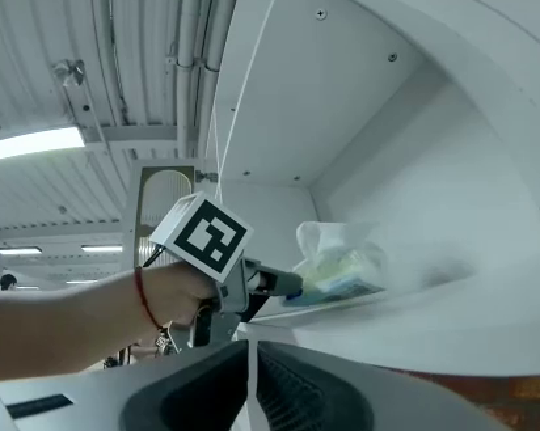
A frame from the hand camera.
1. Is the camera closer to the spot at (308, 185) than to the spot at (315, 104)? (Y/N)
N
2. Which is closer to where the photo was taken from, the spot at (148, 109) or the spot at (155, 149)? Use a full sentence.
Checking the spot at (148, 109) against the spot at (155, 149), the one with less depth is the spot at (148, 109).
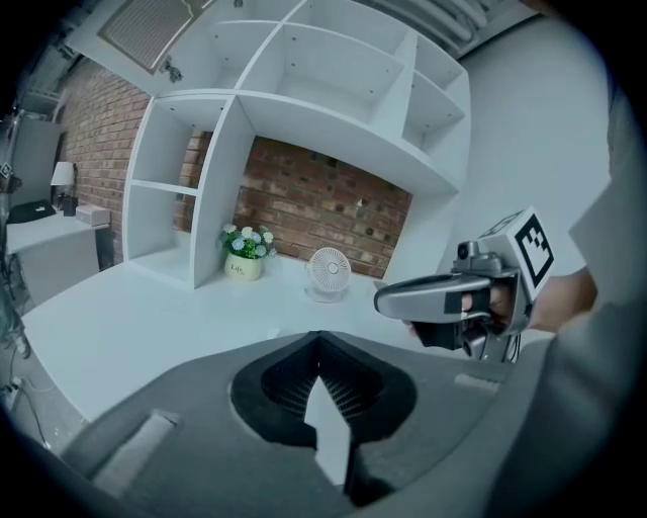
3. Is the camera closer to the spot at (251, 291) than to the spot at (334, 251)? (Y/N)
Y
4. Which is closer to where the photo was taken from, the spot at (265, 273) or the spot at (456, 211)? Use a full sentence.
Checking the spot at (265, 273) against the spot at (456, 211), the one with less depth is the spot at (456, 211).
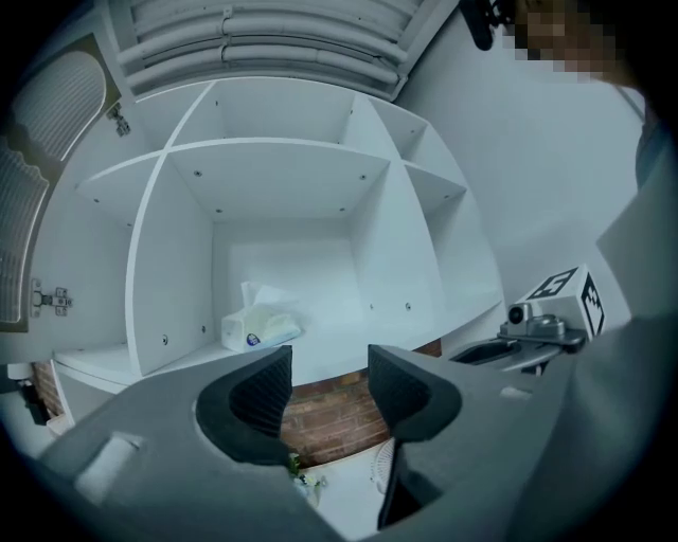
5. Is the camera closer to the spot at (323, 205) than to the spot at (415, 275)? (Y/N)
N
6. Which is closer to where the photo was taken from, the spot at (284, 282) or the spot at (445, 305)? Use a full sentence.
Checking the spot at (284, 282) against the spot at (445, 305), the one with less depth is the spot at (445, 305).
